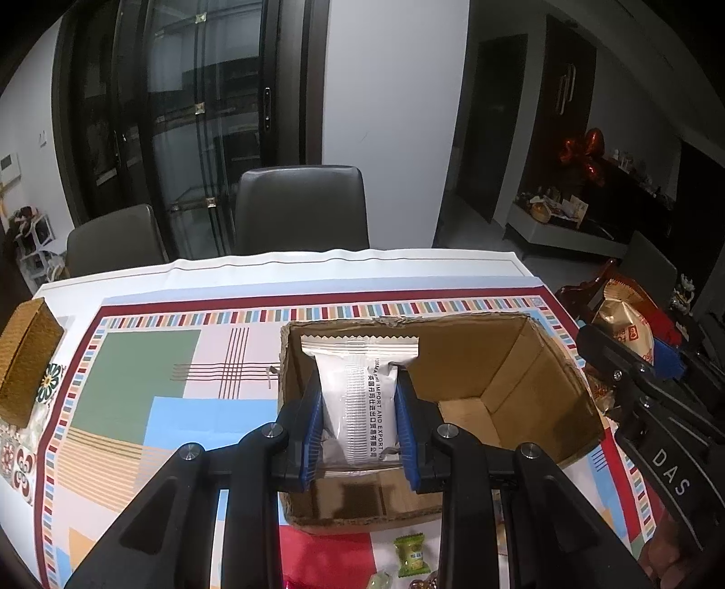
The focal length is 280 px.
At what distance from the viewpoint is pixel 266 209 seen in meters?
0.730

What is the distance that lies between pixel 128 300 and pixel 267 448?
575mm

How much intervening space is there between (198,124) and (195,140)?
8.3cm

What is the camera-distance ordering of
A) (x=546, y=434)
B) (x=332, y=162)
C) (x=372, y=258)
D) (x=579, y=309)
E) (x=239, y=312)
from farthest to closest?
(x=332, y=162)
(x=579, y=309)
(x=372, y=258)
(x=239, y=312)
(x=546, y=434)

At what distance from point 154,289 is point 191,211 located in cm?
105.4

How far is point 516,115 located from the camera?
179.4 centimetres

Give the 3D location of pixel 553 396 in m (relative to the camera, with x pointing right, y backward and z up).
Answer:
(0.179, -0.201, -0.081)

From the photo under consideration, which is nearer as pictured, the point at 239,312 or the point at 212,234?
the point at 239,312

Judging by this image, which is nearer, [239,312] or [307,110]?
[239,312]

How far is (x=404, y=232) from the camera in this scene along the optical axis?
1382mm

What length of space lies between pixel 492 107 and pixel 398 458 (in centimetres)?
328.0

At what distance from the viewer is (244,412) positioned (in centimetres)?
29.9

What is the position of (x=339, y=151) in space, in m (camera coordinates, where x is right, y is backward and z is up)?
(-0.085, -1.065, 0.674)

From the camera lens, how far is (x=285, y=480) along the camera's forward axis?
0.202 ft

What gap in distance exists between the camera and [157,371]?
32.2 cm

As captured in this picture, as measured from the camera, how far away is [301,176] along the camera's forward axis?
0.715m

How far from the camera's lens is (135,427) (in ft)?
0.827

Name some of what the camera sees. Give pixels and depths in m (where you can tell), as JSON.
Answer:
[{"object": "patterned tablecloth", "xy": [145, 363], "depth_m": 0.328}, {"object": "open cardboard box", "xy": [521, 363], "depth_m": 0.250}, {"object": "white snack packet", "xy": [360, 390], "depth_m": 0.099}, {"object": "woven box", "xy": [25, 358]}]
